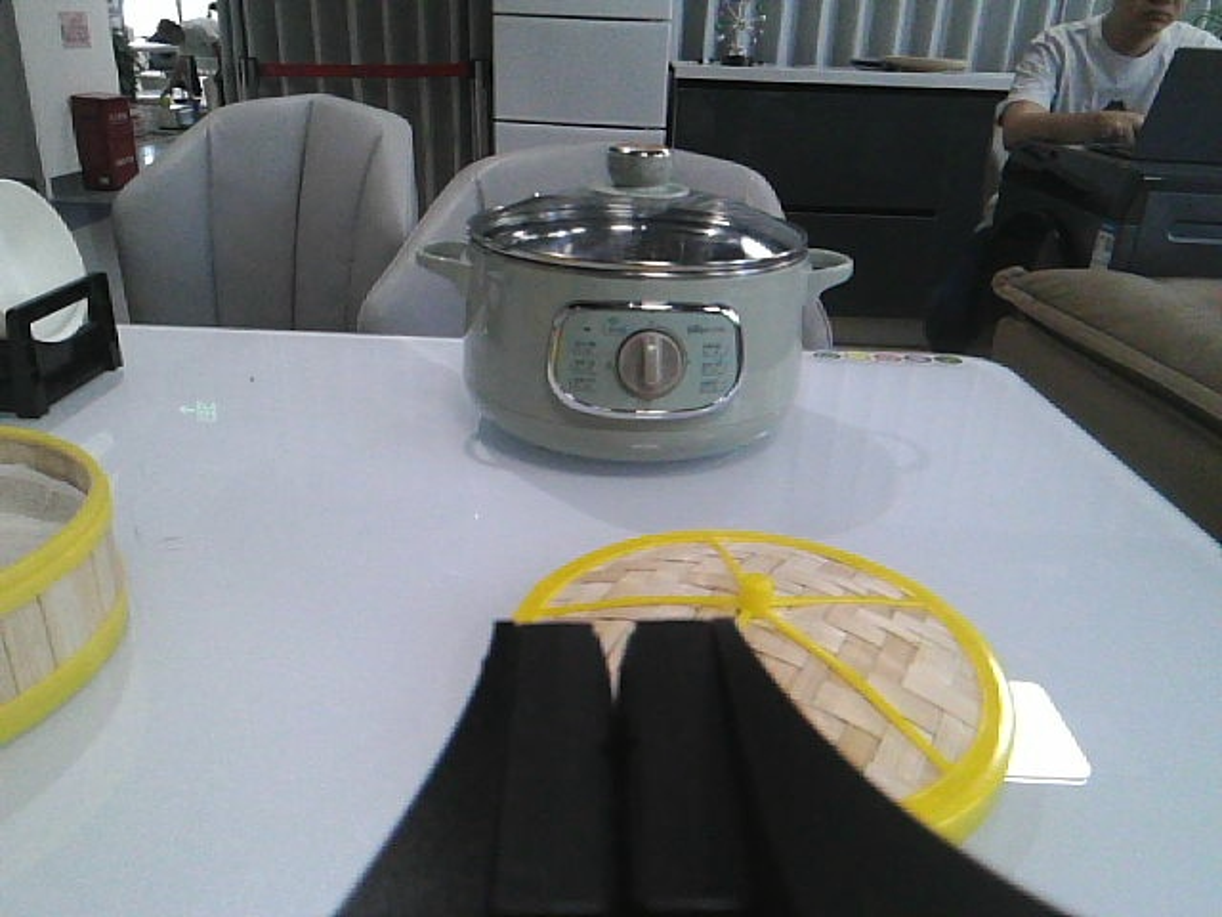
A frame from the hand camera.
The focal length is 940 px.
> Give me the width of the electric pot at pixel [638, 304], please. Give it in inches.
9.9
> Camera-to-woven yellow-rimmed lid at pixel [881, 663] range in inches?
15.4
